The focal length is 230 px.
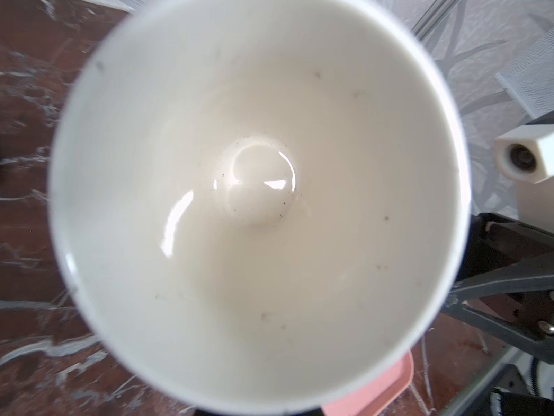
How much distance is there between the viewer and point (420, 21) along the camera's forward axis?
68.0 centimetres

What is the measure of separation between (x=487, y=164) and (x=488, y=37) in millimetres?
284

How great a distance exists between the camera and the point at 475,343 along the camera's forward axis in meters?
0.436

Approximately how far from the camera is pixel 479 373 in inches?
16.06

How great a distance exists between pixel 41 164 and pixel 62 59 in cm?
16.2

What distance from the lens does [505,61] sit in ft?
1.871

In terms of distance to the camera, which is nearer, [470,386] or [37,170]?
[37,170]

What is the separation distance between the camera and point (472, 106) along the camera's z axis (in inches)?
24.90

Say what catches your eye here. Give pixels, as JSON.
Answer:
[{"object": "green mug", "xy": [259, 180]}]

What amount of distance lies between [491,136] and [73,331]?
34.48 inches

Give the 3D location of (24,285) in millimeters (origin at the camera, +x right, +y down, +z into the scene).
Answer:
(-235, 67, 205)

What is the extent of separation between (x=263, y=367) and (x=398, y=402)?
372mm

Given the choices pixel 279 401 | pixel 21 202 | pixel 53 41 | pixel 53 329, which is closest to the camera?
pixel 279 401

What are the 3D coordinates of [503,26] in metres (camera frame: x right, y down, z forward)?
(0.524, -0.393, 0.564)

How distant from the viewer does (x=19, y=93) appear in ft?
0.879

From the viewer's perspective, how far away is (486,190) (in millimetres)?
635

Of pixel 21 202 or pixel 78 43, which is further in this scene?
pixel 78 43

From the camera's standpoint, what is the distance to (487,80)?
60.0cm
